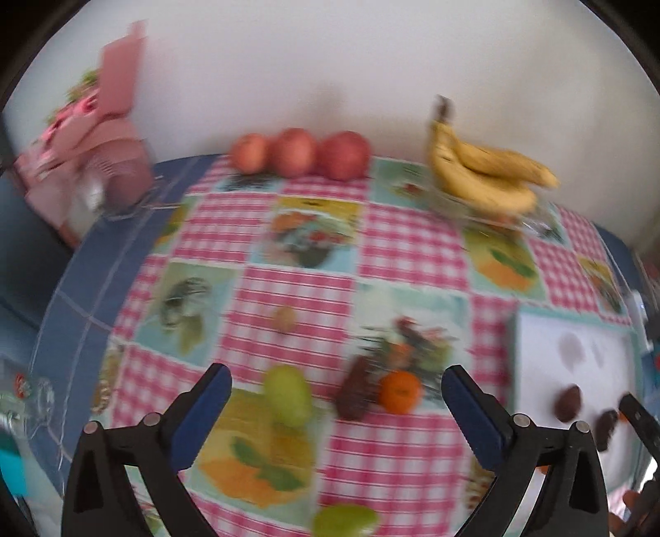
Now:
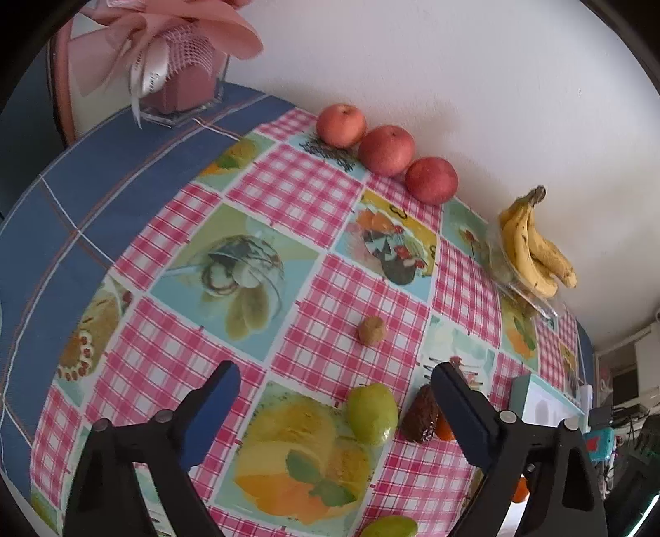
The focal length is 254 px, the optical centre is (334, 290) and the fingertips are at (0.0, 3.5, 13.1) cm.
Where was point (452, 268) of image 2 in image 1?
[383, 228]
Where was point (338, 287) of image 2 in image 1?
[256, 291]
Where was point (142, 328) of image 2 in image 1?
[133, 365]
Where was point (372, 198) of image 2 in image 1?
[284, 202]
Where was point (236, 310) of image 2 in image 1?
[184, 335]
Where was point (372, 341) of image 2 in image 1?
[292, 328]
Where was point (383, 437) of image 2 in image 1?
[295, 415]
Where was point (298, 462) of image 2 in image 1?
[241, 447]
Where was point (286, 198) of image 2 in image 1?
[211, 237]
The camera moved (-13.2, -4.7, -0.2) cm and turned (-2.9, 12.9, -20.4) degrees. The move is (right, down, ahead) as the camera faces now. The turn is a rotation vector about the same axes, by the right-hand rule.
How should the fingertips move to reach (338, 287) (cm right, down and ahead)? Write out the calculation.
In image 1: (256, 291)
Lens distortion: small
Without the rotation = (256, 291) rotated by (2.9, -12.9, 20.4) degrees = (196, 237)
Shift in x = 196 - 338 = -142 px
Pixels from centre = 196 - 334 = -138 px
Depth = (focal length × move right - pixels from centre × move ahead) / shift = (254 × (-13.2) - (-138) × (-0.2)) / (-142) = (-3352.8 - 27.6) / (-142) = -3380.4 / (-142) = 23.8 cm
Right of the camera = (x - centre x) × depth / focal length = (338 - 334) × 23.8 / 254 = 0.4 cm
Down from the camera = (y - centre y) × depth / focal length = (287 - 290) × 23.8 / 254 = -0.3 cm
From the fingertips = (right, down, depth) - fingertips = (0.4, -0.3, 23.8) - (0.0, 3.5, 13.1) = (0.4, -3.8, 10.7) cm
Would closing now pinch that exact spot? no
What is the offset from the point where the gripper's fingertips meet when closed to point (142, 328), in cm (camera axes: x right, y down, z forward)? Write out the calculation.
In image 1: (133, 365)
Lens distortion: too large to triangulate
Depth ≈ 15.8 cm
Right of the camera ≈ -15.2 cm
Down from the camera ≈ 3.0 cm
From the fingertips = (right, down, depth) - fingertips = (-15.2, 3.0, 15.8) - (0.0, 3.5, 13.1) = (-15.2, -0.5, 2.7) cm
Would closing now pinch that exact spot? no
